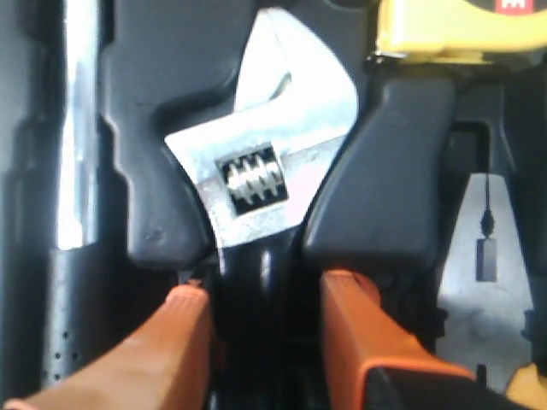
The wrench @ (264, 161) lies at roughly 0.114 m from the camera.
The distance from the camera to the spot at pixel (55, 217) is 0.115 m.
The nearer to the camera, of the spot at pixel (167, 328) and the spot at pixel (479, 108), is the spot at pixel (167, 328).
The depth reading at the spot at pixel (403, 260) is 0.114 m.
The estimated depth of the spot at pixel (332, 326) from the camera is 0.106 m.
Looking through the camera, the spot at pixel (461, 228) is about 0.121 m away.
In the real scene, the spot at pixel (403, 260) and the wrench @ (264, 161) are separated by 0.046 m, point to point.
